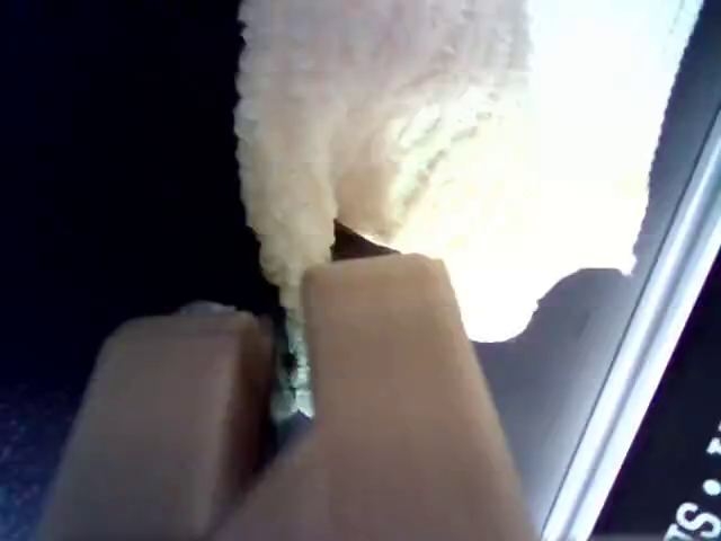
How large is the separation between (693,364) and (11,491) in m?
0.390

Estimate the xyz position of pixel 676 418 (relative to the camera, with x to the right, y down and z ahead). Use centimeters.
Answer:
(21.1, 8.6, 39.4)

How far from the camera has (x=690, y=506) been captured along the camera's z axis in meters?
0.396

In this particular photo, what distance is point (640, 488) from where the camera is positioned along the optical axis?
41.7 centimetres

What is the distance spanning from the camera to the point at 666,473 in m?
0.404

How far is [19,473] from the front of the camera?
129mm

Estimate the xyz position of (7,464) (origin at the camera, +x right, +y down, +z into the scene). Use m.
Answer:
(-0.081, 0.038, 0.127)

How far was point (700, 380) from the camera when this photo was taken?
381 mm

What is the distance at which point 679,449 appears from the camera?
39.6 cm

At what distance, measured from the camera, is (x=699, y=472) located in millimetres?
389

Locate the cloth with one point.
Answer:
[383,135]

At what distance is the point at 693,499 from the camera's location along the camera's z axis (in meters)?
0.394
